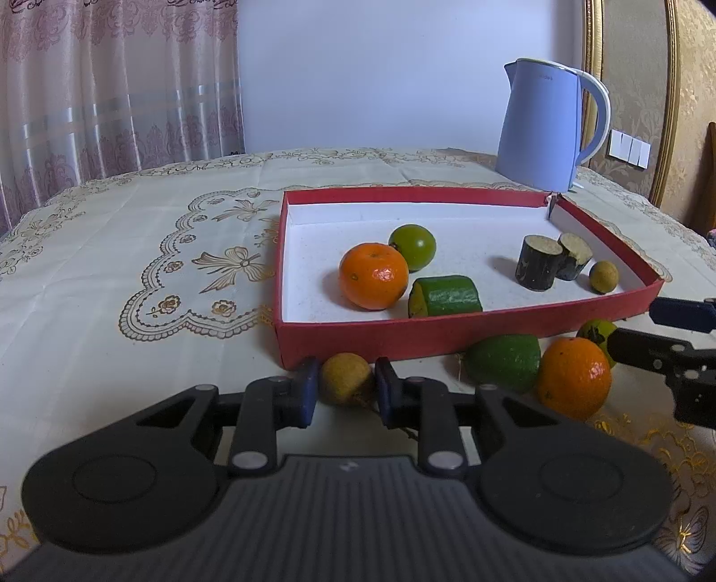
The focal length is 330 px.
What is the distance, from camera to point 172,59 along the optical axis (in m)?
0.792

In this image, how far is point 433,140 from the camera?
109.1 centimetres

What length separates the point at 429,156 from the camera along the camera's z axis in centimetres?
60.1

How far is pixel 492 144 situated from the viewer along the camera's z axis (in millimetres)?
1034

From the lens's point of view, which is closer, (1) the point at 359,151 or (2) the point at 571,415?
(2) the point at 571,415

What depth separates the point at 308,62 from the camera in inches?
39.85

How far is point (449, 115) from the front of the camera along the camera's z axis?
102.3cm

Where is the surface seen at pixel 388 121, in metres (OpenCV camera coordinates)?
(0.141, -0.579, 1.086)

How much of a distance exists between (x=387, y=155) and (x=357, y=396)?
530 mm

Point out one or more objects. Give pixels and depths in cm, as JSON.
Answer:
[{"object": "small yellow-brown fruit", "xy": [347, 378], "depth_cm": 13.7}, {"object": "red tray", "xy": [403, 334], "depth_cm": 16.2}]

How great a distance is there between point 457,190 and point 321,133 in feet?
3.216

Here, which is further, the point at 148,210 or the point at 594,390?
the point at 148,210

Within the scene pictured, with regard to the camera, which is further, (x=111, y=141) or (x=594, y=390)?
(x=111, y=141)

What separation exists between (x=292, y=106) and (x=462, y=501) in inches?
51.51

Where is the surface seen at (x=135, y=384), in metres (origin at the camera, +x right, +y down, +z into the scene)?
(-0.119, 0.056, 0.153)

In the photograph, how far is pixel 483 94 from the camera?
0.938m

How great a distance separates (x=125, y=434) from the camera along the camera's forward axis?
6.0 centimetres

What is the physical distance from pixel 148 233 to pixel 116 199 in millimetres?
183
